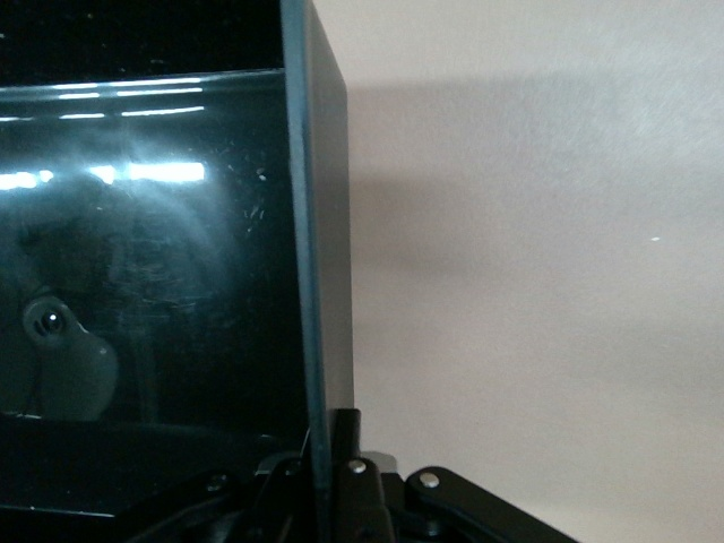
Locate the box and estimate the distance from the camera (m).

x=321, y=261, 0.11 metres

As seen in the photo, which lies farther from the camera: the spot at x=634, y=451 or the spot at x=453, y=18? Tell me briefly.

The spot at x=634, y=451, I'd say.

